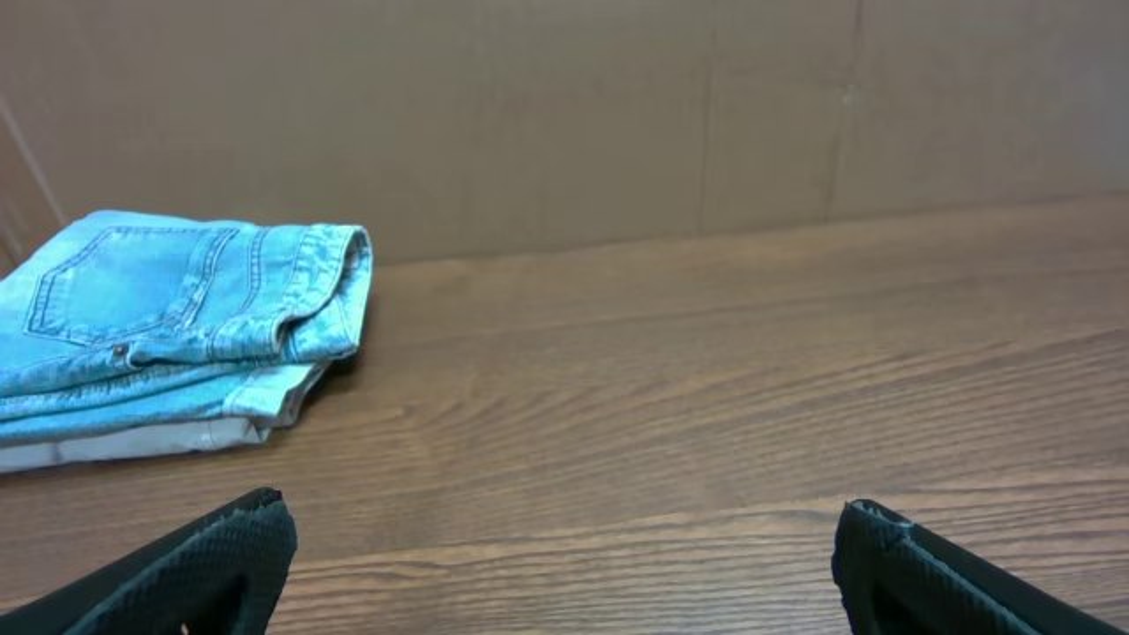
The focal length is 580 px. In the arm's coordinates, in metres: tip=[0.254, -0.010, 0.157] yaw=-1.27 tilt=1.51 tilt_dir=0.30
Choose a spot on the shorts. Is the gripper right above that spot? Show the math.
Shorts: pixel (168, 309)
Where the gripper would land: below the picture
Offset right in the picture ≈ -0.295 m
Offset up in the picture ≈ 0.295 m
Picture right, in the arm's axes = (cos(yaw), sin(yaw)) = (cos(-1.27), sin(-1.27)) = (0.296, -0.955)
Picture up, in the arm's axes = (-sin(yaw), cos(yaw)) = (0.955, 0.296)
Move = offset right * picture right + offset up * picture up = -0.295 * (0.296, -0.955) + 0.295 * (0.955, 0.296) = (0.194, 0.369) m
Target = tip + move = (0.254, -0.010) + (0.194, 0.369) = (0.448, 0.359) m
Length of the move = sqrt(0.194^2 + 0.369^2) = 0.417 m
Lined up (within 0.02 m)? 0.417 >= 0.02, so no
